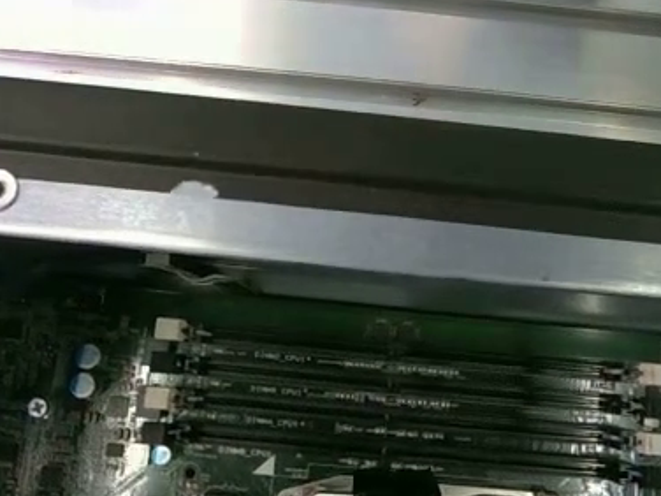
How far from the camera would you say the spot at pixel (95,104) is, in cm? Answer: The camera is 8.4cm from the spot at pixel (95,104).
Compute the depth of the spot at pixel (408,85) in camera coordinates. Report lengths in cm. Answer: Its depth is about 27.1cm.
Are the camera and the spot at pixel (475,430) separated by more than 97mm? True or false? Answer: true
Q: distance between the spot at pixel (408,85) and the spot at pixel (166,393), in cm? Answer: Close to 14.7cm.
